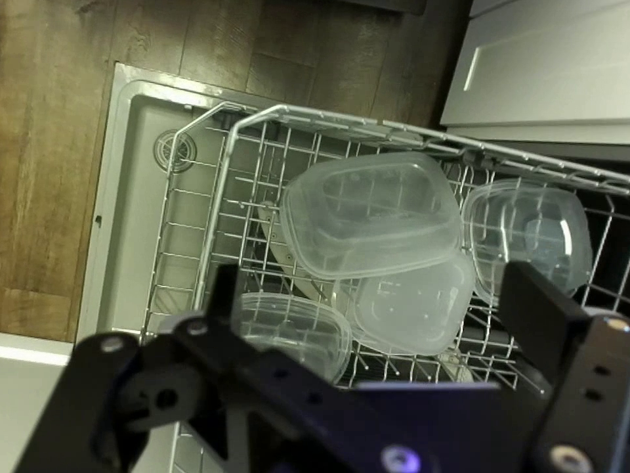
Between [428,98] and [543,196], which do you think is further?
[428,98]

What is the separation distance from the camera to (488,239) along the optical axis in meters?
0.64

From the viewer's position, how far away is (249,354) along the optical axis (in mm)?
106

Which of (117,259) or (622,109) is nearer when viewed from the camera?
(622,109)

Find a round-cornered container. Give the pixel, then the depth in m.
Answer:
[524, 230], 0.635 m

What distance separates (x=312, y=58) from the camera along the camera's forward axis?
1.12 metres

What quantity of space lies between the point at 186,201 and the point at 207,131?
147 millimetres

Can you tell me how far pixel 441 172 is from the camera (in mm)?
578

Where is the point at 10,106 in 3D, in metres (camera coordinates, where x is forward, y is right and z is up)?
(1.021, -0.671, 0.286)

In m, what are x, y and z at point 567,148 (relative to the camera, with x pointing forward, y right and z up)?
(0.682, 0.344, 0.120)

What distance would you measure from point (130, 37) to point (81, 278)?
1.873 ft

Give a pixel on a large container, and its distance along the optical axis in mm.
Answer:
(373, 211), 588 mm

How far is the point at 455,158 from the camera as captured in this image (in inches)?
21.62

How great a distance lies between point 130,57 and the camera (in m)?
1.05

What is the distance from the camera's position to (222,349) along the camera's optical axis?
0.11 metres

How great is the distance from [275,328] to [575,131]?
0.48m

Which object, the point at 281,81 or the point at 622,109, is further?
the point at 281,81

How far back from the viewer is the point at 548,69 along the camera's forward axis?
2.493 ft

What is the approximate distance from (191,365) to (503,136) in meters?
0.83
